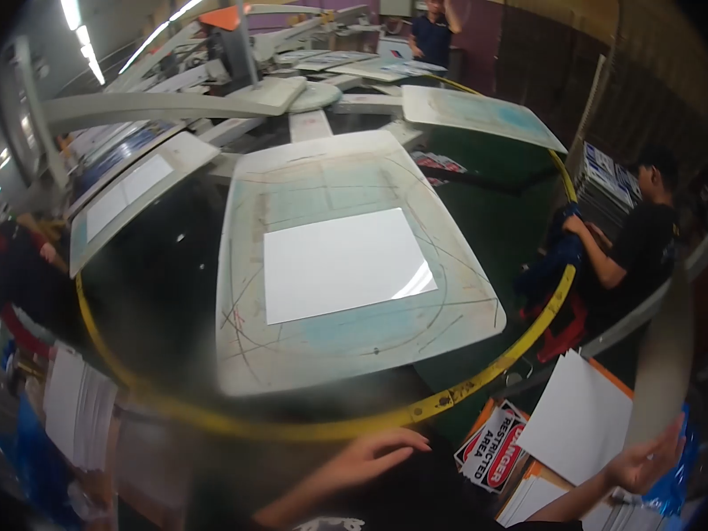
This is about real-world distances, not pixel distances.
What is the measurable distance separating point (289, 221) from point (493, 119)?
44.99 inches

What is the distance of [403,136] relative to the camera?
1050mm

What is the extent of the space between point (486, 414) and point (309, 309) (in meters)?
0.99

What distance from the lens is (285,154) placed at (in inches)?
35.64

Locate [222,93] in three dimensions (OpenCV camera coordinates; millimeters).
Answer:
(-977, -1290, 1550)

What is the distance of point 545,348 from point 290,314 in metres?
1.37

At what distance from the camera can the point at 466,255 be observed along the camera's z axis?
0.59m

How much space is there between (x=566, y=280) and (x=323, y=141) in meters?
1.00

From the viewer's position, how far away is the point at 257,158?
2.953 feet

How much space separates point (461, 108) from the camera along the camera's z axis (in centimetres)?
115.5

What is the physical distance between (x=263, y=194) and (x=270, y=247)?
229 mm

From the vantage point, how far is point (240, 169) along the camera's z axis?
2.843 ft

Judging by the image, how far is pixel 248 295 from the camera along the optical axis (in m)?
0.56

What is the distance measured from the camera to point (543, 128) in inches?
42.37

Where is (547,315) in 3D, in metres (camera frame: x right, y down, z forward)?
(0.564, 0.144, 0.635)

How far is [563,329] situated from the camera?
1036 mm

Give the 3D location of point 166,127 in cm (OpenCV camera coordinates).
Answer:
(-138.1, -102.7, 145.3)
